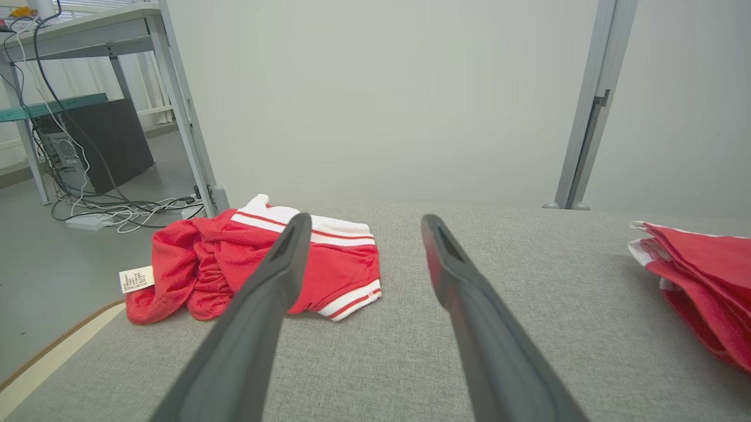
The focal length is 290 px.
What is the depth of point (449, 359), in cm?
20.9
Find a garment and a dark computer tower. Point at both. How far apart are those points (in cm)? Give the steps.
Garment: pixel (209, 251), depth ≈ 29.0 cm
Dark computer tower: pixel (108, 122), depth ≈ 147.2 cm
Gap across the image ≈ 134.9 cm
Depth gap = 147.2 - 29.0 = 118.2 cm
Straight-line distance = √(gap across the image² + depth gap²) = √(134.9² + 118.2²) = 179.4 cm
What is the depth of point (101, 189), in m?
1.455
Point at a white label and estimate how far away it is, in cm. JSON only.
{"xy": [136, 279], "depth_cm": 29.7}
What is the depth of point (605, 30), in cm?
52.0
